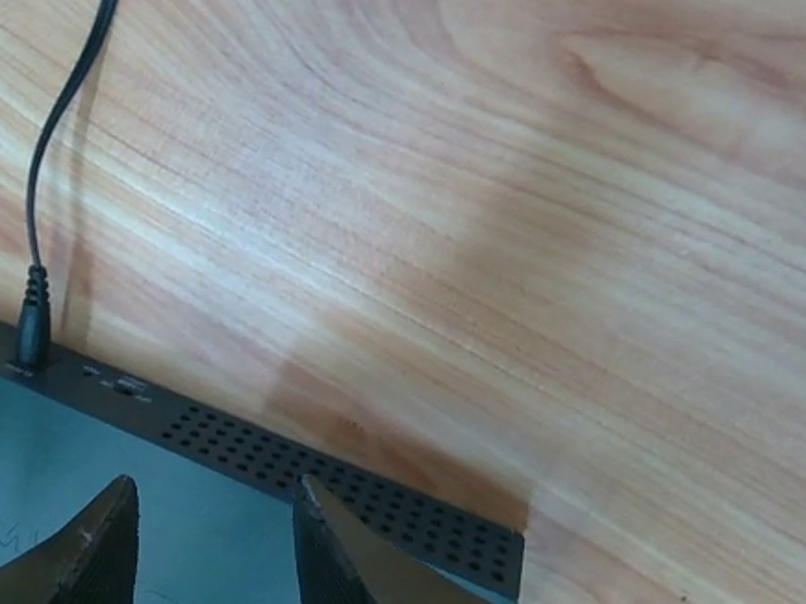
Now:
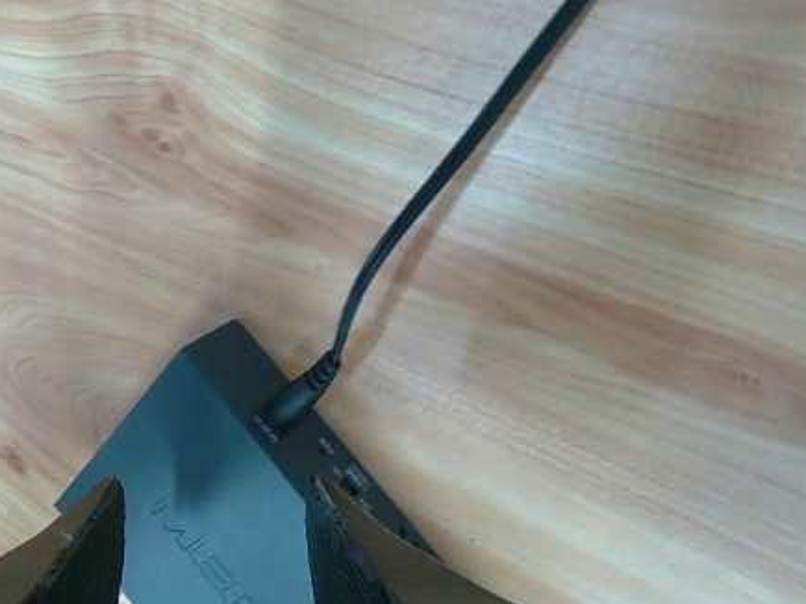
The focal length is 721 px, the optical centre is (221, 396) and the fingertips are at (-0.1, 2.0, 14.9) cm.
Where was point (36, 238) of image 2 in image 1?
out of view
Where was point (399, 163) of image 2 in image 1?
[119, 213]
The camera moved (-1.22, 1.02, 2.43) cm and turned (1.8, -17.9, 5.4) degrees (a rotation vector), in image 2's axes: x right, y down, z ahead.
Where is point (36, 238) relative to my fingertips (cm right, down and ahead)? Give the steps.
Same point in image 1: out of view, so can't triangulate
Depth by eye: about 23.7 cm
Right of the camera = (x - centre x) * depth / focal length = (36 - 221) * 23.7 / 721 = -6.1 cm
Down from the camera = (y - centre y) * depth / focal length = (238 - 396) * 23.7 / 721 = -5.2 cm
Offset = (right, down, depth) - fingertips = (-6.1, -5.2, 23.7) - (-0.1, 2.0, 14.9) = (-6.0, -7.2, 8.8) cm
Would closing now pinch that exact spot? no
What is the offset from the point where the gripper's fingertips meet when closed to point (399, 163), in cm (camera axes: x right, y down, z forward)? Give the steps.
Same point in image 1: (119, 213)
Lens distortion: small
Without the rotation = (119, 213) rotated by (-1.8, 17.9, -5.4) degrees = (330, 236)
Parallax in y = 236 - 163 = 73 px
Pixels from centre = 236 - 396 = -160 px
Depth = (focal length * move down - pixels from centre * move ahead) / parallax = (721 * 1.02 - (-160) * 2.43) / 73 = (735.42 - (-388.8)) / 73 = 1124.22 / 73 = 15.4 cm
Right of the camera = (x - centre x) * depth / focal length = (399 - 221) * 15.4 / 721 = 3.8 cm
Down from the camera = (y - centre y) * depth / focal length = (163 - 396) * 15.4 / 721 = -5.0 cm
Offset = (right, down, depth) - fingertips = (3.8, -5.0, 15.4) - (-0.1, 2.0, 14.9) = (3.9, -7.0, 0.5) cm
Would closing now pinch that exact spot? no
